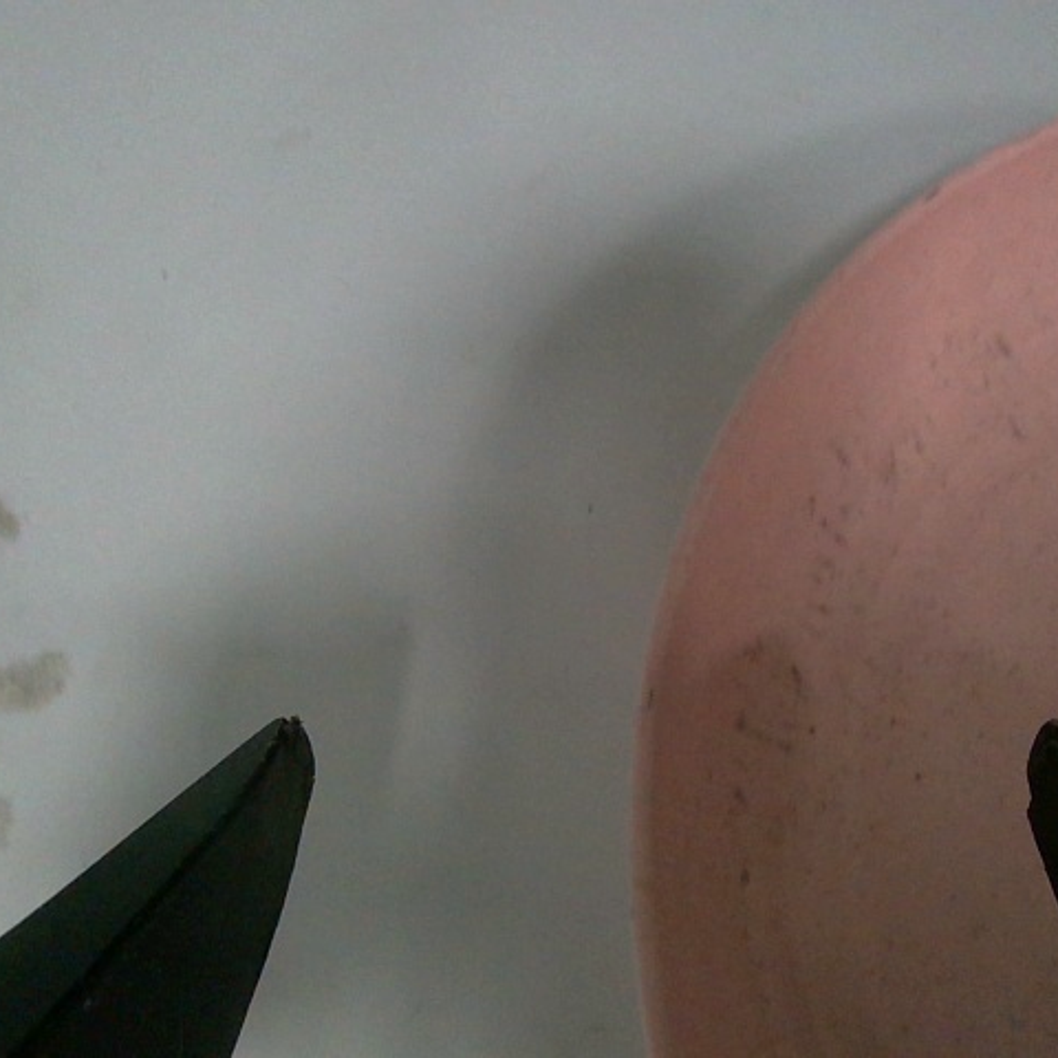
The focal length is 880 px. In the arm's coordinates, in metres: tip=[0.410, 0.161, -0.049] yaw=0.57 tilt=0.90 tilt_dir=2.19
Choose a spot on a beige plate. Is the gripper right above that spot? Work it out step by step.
Beige plate: pixel (984, 516)
Where the gripper would land: (645, 736)
Gap right in the image ≈ 0.055 m
Gap up in the image ≈ 0.037 m
Image right, in the arm's axes = (cos(yaw), sin(yaw)) = (cos(0.57), sin(0.57)) = (0.842, 0.540)
Image up, in the arm's axes = (-sin(yaw), cos(yaw)) = (-0.540, 0.842)
Move = gap right × image right + gap up × image up = 0.055 × (0.842, 0.540) + 0.037 × (-0.540, 0.842) = (0.026, 0.061) m
Target = tip + move = (0.410, 0.161) + (0.026, 0.061) = (0.436, 0.222) m
Length of the move = √(0.026² + 0.061²) = 0.066 m
Lined up (within 0.02 m)? 0.066 ≥ 0.02, so no
